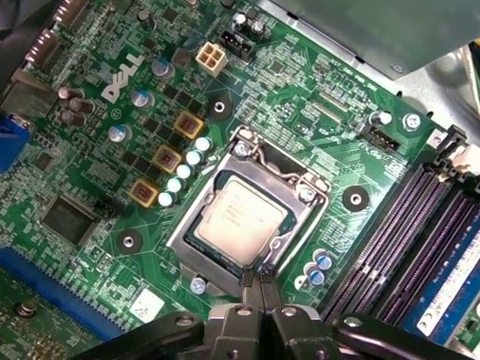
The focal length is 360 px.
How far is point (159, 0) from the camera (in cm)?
17.2
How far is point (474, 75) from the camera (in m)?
0.154
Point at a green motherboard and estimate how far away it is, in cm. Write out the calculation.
Pixel: (295, 94)
Edge pixels: (99, 310), (283, 23)
Size in pixels = sqrt((283 - 99)^2 + (310 - 23)^2) = 341 px
Physical size: about 15.9 cm
Distance from the camera = focal length * physical size / size in pixels = 360 * 15.9 / 341 = 16.8 cm
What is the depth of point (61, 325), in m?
0.147
